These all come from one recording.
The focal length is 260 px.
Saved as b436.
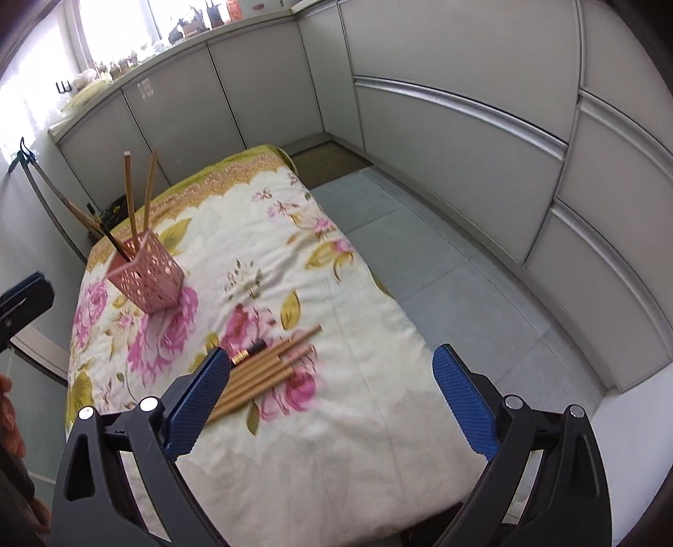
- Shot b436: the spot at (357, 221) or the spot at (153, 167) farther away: spot at (357, 221)
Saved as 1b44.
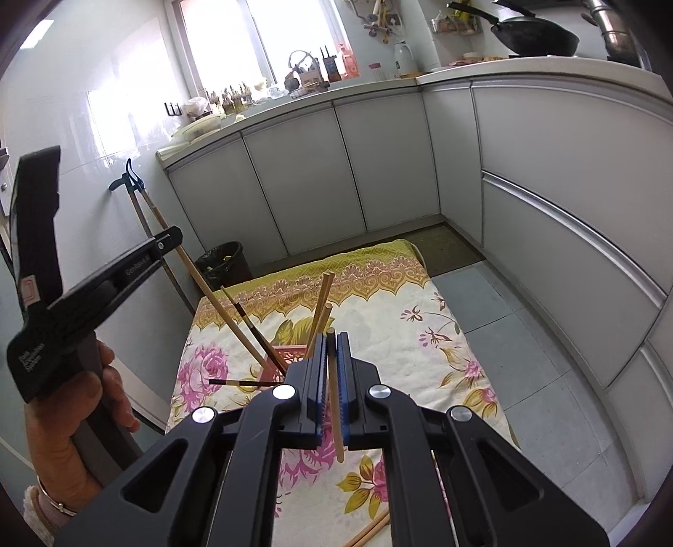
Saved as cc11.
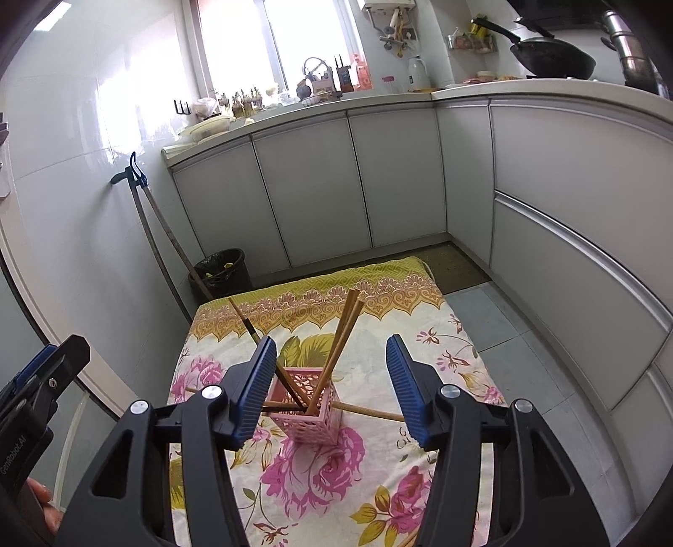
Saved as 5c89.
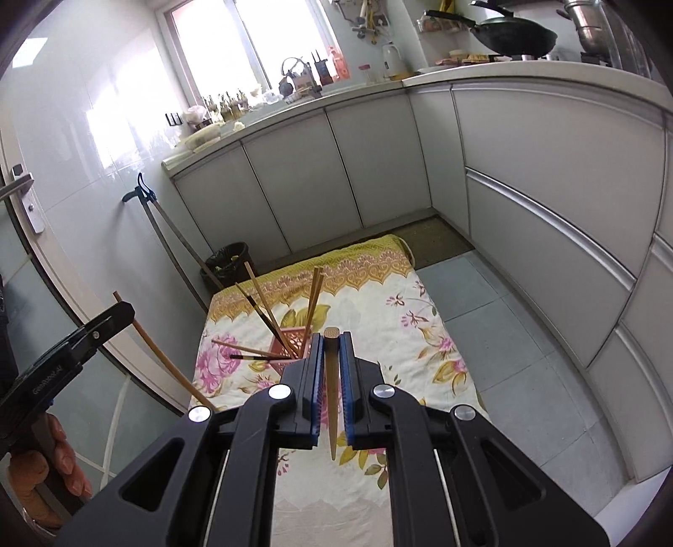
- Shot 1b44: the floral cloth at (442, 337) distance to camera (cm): 41.4
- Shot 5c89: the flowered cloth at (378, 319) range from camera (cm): 54.3
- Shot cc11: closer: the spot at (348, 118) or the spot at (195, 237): spot at (348, 118)
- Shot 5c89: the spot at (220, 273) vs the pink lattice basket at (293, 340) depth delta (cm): 55.1
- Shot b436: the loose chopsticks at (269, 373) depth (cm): 23.8
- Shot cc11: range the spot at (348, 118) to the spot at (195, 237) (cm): 86.3
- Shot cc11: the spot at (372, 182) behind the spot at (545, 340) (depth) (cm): 42.7
